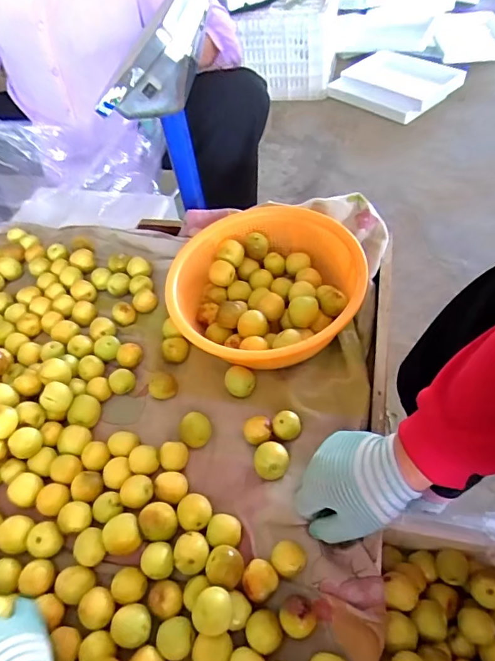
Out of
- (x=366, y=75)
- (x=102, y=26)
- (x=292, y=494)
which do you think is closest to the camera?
(x=292, y=494)

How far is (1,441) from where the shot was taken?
1.773 feet

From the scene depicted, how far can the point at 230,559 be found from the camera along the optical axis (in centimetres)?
45.5

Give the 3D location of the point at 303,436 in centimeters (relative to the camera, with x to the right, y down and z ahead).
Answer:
(6.8, 12.8, 55.4)

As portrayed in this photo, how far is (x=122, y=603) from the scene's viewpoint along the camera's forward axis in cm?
46.0

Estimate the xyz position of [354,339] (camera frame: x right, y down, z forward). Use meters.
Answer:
(0.150, 0.013, 0.640)

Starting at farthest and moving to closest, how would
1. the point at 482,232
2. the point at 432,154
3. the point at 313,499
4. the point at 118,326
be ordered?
the point at 432,154 → the point at 482,232 → the point at 118,326 → the point at 313,499

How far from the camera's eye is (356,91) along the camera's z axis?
1644 mm

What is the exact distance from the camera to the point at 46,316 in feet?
2.304

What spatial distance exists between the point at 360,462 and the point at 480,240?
3.418 feet

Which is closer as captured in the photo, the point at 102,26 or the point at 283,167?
the point at 102,26

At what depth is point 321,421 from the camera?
22.15 inches

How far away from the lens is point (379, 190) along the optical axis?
5.057ft

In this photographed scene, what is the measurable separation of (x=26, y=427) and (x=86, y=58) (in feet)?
2.404

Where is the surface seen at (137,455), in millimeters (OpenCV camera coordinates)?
(-130, 148, 539)

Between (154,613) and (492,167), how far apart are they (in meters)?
1.532

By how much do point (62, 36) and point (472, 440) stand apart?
95.8 cm

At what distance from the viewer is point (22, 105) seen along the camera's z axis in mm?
1000

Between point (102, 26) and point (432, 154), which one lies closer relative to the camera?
point (102, 26)

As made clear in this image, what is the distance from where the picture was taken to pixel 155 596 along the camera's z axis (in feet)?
1.479

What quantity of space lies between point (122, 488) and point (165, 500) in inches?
2.00

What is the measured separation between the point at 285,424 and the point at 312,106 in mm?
1490
